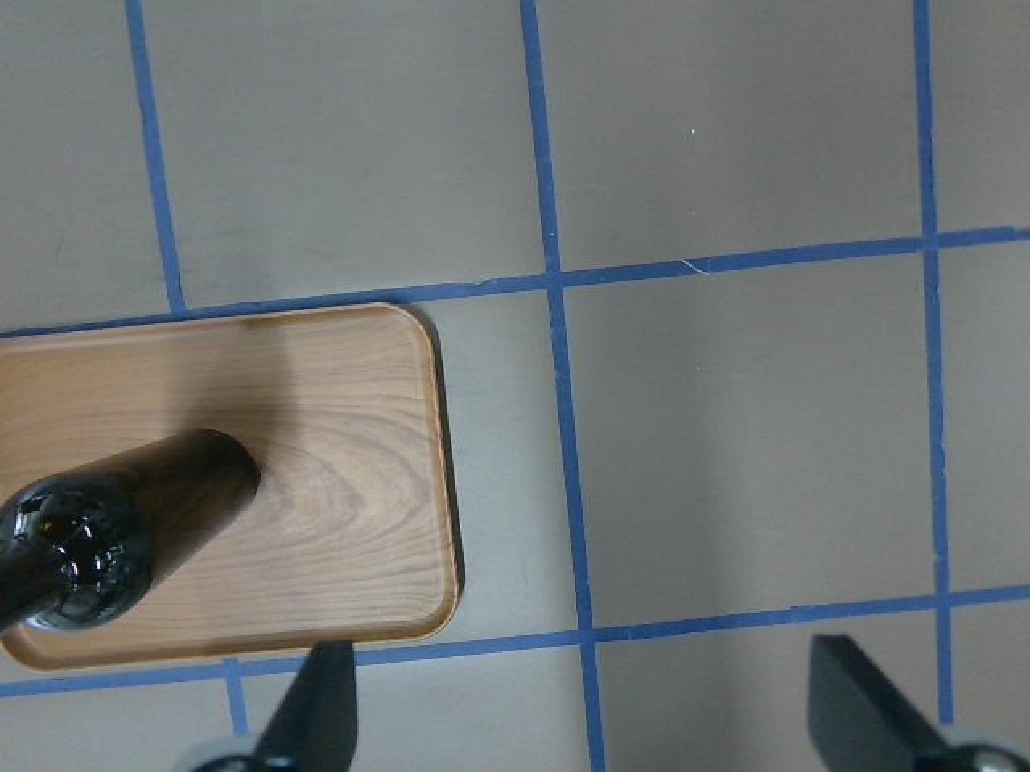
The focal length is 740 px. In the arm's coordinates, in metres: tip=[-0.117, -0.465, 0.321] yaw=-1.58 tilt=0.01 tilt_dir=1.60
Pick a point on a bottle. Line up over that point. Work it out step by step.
Bottle: at (102, 529)
Where the gripper would land: (541, 422)
Error right in the picture ≈ -0.191 m
Error up in the picture ≈ -0.016 m
Picture right, in the arm's axes = (cos(yaw), sin(yaw)) = (cos(-1.58), sin(-1.58)) = (-0.009, -1.000)
Picture up, in the arm's axes = (-sin(yaw), cos(yaw)) = (1.000, -0.009)
Move = error right × picture right + error up × picture up = -0.191 × (-0.009, -1.000) + (-0.016) × (1.000, -0.009) = (-0.014, 0.191) m
Goal = tip + move = (-0.117, -0.465) + (-0.014, 0.191) = (-0.131, -0.274) m
Length of the move = √((-0.014)² + 0.191²) = 0.192 m
Lined up before moving (within 0.02 m)? 0.192 ≥ 0.02, so no
